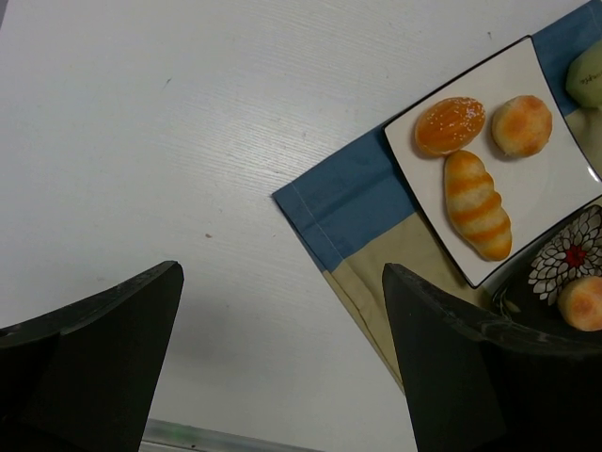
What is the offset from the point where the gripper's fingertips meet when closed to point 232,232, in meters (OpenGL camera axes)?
(-0.061, 0.014, -0.255)

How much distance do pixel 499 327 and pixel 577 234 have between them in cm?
47.5

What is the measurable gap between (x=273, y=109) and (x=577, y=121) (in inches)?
14.62

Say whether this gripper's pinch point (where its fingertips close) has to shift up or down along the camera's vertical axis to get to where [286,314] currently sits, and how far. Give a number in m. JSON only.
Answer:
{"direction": "down", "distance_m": 0.079}

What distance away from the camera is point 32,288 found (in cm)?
37.9

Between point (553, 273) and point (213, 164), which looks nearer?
point (213, 164)

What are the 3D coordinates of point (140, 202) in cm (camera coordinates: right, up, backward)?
(-16.3, 2.8, -39.1)

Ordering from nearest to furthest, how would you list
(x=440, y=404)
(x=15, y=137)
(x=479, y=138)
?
(x=440, y=404), (x=15, y=137), (x=479, y=138)

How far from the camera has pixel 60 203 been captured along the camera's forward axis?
0.380 m

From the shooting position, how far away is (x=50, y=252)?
380 mm

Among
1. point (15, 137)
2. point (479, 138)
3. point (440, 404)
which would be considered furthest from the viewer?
point (479, 138)

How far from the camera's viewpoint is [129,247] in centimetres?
39.1

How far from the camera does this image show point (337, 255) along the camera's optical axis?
0.417m

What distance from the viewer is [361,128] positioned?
0.421 meters

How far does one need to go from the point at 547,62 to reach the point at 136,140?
0.491 m

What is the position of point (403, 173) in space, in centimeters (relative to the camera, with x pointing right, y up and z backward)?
(12.2, 6.2, -41.2)

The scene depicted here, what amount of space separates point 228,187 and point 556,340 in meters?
0.356

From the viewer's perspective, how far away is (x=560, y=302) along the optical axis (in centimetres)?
44.7

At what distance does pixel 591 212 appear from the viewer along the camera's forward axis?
440 millimetres

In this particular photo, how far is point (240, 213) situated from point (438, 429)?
33.1 cm

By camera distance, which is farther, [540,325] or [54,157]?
[540,325]

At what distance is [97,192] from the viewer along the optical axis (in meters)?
0.385

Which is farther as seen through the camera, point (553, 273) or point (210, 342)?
point (553, 273)

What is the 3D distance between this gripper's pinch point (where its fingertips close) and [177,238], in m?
0.275

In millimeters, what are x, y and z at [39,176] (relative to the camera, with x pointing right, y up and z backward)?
(-262, 55, -377)

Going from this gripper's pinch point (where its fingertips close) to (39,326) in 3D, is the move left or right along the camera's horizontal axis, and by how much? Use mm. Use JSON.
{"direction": "left", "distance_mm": 52}

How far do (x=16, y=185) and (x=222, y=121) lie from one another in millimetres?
221
